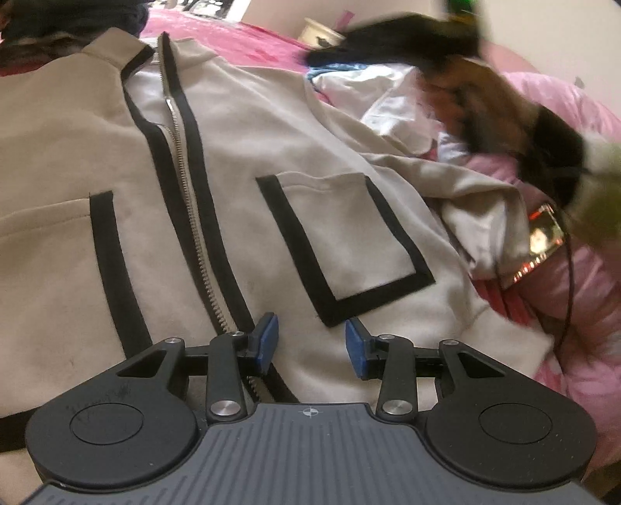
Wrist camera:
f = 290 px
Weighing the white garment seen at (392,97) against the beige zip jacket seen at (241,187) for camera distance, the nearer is the beige zip jacket.
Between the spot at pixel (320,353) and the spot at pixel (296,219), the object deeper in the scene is the spot at pixel (296,219).
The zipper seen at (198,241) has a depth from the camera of 16.1 centimeters.
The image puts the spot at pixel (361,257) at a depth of 21.1 centimeters.
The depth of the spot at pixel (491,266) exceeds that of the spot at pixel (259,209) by 10.0 centimeters.
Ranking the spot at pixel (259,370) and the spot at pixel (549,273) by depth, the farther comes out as the spot at pixel (549,273).
